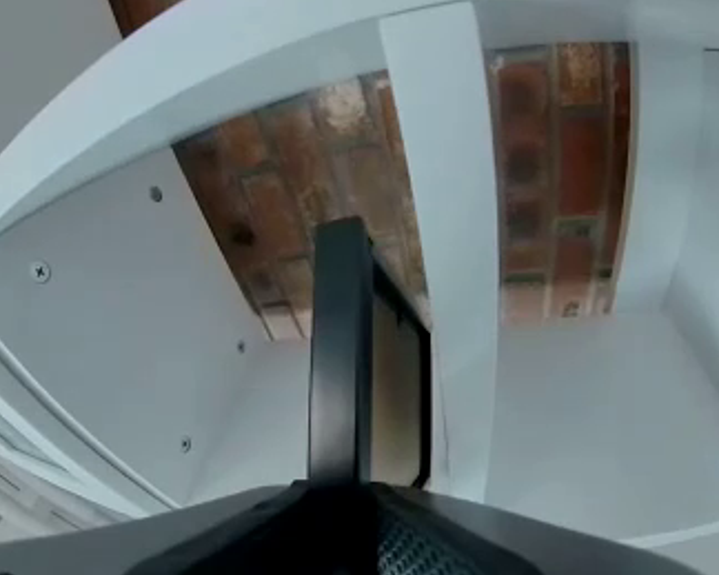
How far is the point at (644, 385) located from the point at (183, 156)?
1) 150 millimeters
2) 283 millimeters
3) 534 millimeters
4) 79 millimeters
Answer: 3
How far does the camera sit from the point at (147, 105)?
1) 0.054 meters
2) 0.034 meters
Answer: 1
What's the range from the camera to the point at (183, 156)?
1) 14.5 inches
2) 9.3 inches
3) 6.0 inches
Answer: 1
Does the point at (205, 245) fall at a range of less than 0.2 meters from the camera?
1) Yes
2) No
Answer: 2
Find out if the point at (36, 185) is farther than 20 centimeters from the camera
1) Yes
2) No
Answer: 2
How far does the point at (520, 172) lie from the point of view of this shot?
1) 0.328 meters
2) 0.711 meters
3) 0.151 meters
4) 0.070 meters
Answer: 1
